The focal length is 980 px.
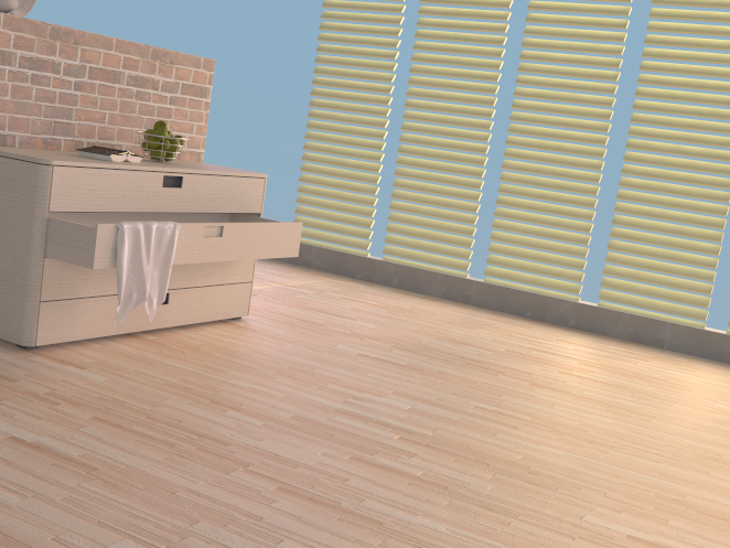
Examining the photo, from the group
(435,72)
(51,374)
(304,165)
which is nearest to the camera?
(51,374)

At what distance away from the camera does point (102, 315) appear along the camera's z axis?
131 inches

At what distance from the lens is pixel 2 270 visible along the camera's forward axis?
3115 millimetres

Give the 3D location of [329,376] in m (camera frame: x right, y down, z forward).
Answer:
(-0.12, 0.35, 3.34)

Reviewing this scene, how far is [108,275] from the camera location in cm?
332

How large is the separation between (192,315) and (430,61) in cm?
236

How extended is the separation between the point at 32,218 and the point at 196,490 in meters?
1.27

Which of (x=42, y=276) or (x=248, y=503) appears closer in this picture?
(x=248, y=503)

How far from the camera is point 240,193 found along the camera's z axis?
12.7ft

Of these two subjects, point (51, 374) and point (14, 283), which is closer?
point (51, 374)

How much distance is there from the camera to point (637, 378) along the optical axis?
4042 millimetres

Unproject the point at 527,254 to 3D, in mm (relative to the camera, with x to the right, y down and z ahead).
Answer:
(864, -105, 5198)

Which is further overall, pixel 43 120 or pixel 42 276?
pixel 43 120

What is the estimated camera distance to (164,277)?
324 centimetres

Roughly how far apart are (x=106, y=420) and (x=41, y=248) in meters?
0.76

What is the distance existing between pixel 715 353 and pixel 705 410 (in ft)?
3.80

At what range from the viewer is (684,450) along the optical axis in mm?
3060

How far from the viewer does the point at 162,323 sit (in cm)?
361

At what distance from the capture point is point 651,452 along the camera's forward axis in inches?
117

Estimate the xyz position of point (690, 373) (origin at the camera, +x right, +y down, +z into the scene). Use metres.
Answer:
(1.44, 0.44, 4.32)

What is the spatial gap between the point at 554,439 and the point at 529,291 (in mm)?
2272

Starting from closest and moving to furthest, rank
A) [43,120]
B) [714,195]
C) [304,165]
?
[43,120] < [714,195] < [304,165]

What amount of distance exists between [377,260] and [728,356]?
1.97 metres
